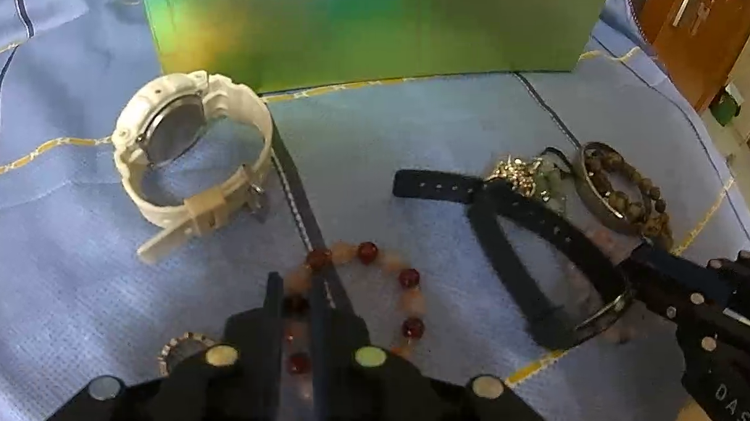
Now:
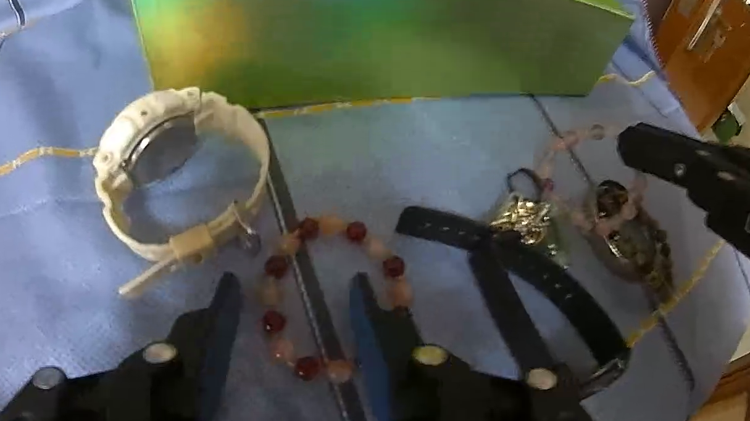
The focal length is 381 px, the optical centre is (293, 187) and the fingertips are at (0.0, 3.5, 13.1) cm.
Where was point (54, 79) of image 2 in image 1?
[65, 84]
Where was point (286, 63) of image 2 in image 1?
[285, 49]
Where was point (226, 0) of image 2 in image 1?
out of view
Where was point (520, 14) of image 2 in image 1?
out of view
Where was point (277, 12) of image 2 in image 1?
[276, 3]
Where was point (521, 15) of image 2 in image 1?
out of view
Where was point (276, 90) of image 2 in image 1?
[277, 76]
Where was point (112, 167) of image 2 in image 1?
[129, 141]
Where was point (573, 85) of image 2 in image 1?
[558, 62]
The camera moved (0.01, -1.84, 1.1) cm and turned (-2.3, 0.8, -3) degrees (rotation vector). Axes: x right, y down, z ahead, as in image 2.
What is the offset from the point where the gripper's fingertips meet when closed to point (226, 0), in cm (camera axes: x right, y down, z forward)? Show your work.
Same point in image 1: out of view, so can't triangulate
Depth by eye ~ 12.1 cm
Right of the camera ~ -2.3 cm
Down from the camera ~ -6.6 cm
Offset = (right, down, depth) - fingertips = (-2.3, -6.6, 12.1) - (0.0, 3.5, 13.1) = (-2.3, -10.1, -1.0) cm
Between the fingers? no
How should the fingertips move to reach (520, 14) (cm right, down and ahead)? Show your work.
Same point in image 1: out of view, so can't triangulate
Depth by eye ~ 14.0 cm
Right of the camera ~ 10.6 cm
Down from the camera ~ -8.0 cm
Offset = (right, down, depth) - fingertips = (10.6, -8.0, 14.0) - (0.0, 3.5, 13.1) = (10.6, -11.5, 0.9) cm
Between the fingers? no
